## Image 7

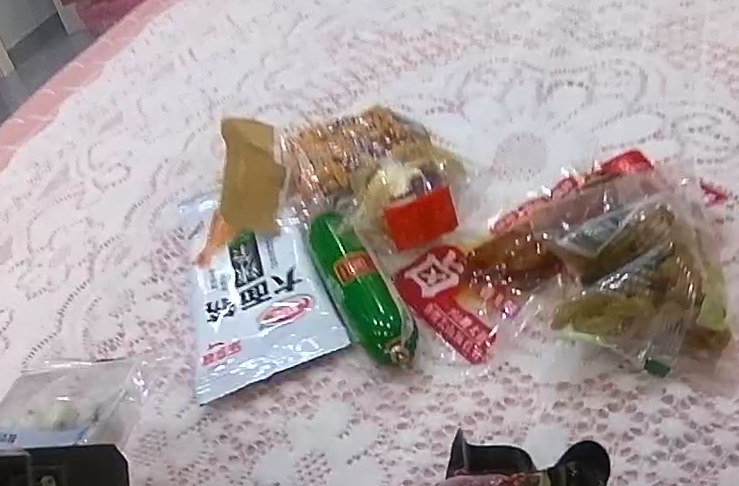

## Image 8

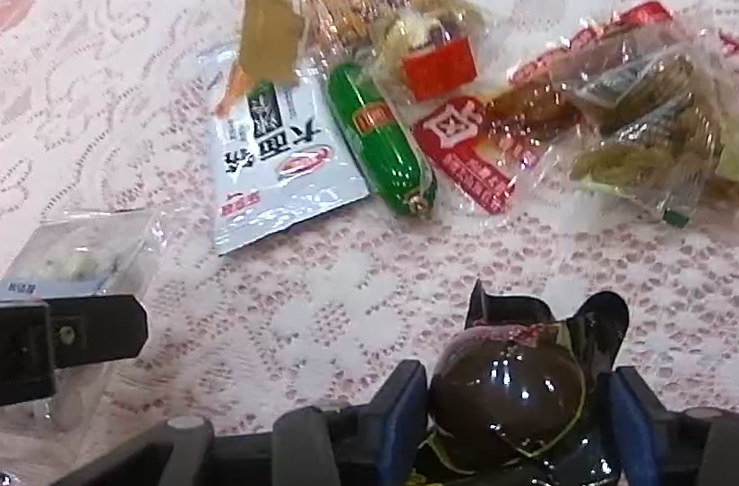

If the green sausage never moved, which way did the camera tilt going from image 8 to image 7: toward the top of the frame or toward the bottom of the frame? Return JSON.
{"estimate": "toward the top of the frame"}
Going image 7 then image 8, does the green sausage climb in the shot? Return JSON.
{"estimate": "yes"}
